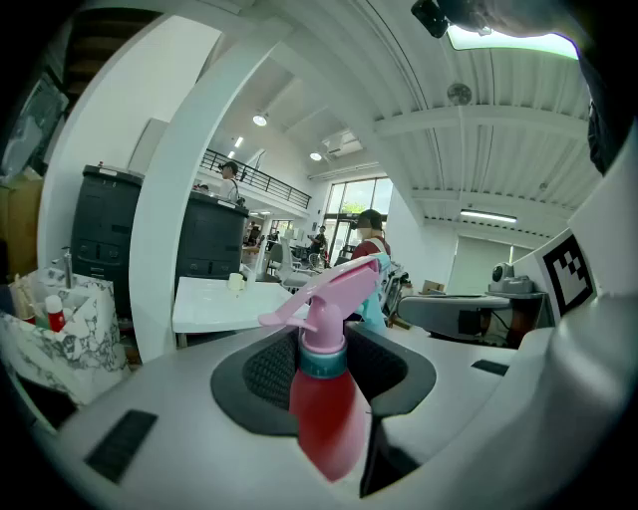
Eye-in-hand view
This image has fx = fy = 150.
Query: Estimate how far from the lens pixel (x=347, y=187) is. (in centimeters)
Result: 648.6 centimeters from the camera.
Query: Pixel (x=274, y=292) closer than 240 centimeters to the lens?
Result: Yes.
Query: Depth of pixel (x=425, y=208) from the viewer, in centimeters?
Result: About 351.2 centimeters.
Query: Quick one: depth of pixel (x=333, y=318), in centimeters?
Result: Around 7.9 centimeters.
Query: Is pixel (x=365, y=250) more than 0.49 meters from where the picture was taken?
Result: Yes.
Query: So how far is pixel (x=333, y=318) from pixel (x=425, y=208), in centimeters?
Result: My estimate is 463.2 centimeters.
